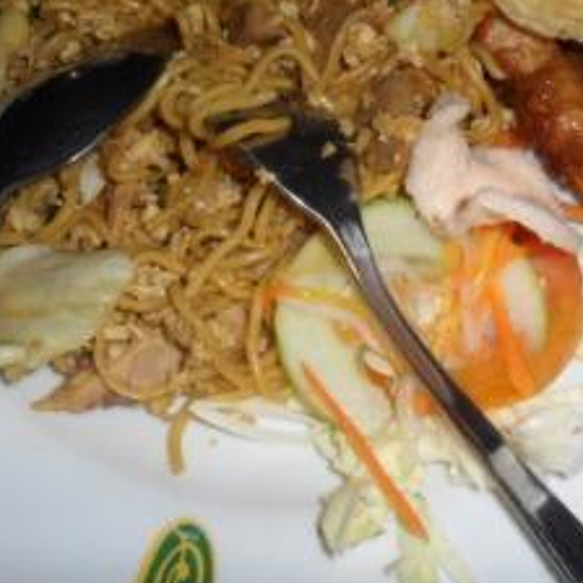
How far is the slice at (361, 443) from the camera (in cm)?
18.5
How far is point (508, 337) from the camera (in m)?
0.19
